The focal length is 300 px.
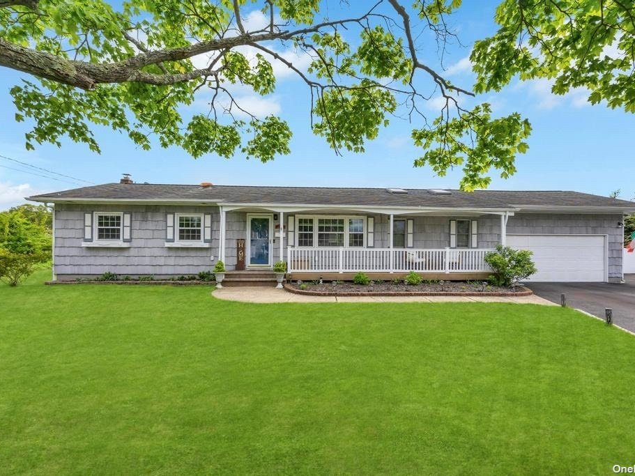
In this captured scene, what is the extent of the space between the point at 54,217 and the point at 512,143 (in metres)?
13.7

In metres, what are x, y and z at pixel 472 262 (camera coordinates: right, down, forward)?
(5.33, 0.84, 10.25)

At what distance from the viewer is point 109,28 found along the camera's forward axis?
12.4ft

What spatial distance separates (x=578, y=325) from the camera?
573cm

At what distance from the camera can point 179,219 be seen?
36.7 feet

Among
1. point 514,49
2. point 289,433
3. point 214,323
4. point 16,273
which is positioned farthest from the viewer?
point 16,273

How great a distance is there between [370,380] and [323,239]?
8.39 meters

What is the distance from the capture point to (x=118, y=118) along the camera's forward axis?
5.86 m

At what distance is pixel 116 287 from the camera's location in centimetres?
985

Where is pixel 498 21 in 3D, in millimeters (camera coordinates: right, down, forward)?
(2479, -2945, 4062)

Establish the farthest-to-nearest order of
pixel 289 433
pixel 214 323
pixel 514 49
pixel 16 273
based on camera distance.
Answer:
pixel 16 273, pixel 214 323, pixel 514 49, pixel 289 433

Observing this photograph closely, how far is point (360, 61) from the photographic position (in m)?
5.67

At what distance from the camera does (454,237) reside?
11769 millimetres

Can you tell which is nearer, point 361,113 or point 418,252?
point 361,113

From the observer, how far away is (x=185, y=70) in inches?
240

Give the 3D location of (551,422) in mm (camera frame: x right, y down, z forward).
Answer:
(2235, 1760, 2814)

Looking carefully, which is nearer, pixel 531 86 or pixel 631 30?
pixel 631 30

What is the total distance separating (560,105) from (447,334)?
1185 centimetres

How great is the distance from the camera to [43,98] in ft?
15.7

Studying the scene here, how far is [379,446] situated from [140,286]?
9747mm

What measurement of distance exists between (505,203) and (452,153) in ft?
25.1

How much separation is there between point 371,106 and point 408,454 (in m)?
5.28

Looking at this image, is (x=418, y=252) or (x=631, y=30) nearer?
(x=631, y=30)
